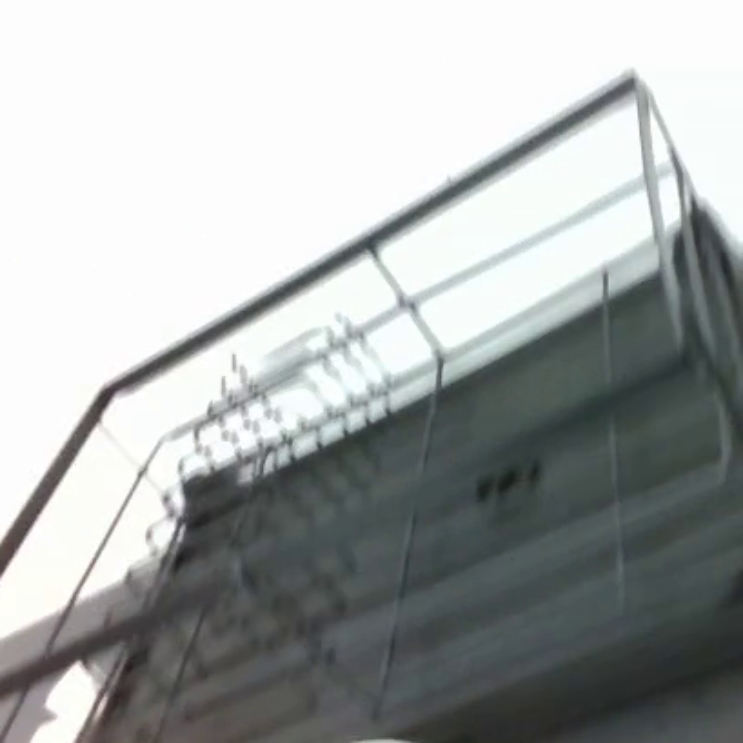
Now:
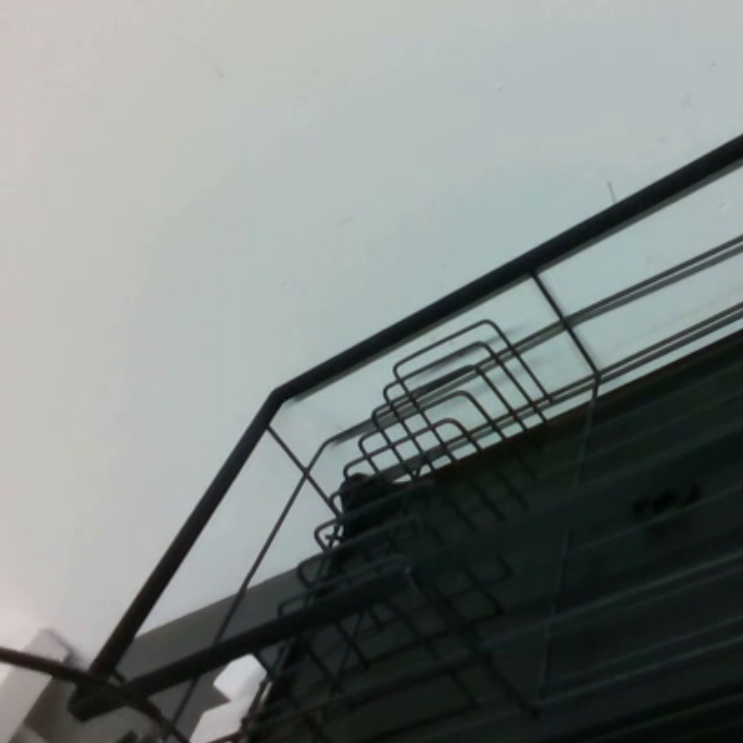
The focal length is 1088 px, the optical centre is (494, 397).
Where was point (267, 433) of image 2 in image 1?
[98, 429]
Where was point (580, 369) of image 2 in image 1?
[423, 351]
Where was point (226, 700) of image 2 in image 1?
[57, 716]
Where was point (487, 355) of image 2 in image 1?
[329, 338]
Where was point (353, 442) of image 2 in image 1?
[189, 436]
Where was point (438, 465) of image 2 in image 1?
[280, 457]
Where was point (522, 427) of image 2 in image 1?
[366, 413]
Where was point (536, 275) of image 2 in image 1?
[376, 252]
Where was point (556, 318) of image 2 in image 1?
[398, 299]
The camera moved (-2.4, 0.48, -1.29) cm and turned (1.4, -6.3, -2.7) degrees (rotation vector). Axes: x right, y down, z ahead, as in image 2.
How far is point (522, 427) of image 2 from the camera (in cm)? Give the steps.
Same point in image 1: (366, 413)
Lens distortion: small
With the camera's turn undone = (366, 413) rotated by (-1.4, 6.3, 2.7) degrees = (485, 436)
Disparity in x = 485 − 522 = -37 px
Pixels from centre = 485 − 494 = -9 px
Depth = (focal length × move right − pixels from centre × move ahead) ÷ disparity = (1088 × (-2.4) − (-9) × (-1.29)) ÷ (-37) = (-2611.2 − 11.61) ÷ (-37) = -2622.81 ÷ (-37) = 70.9 cm
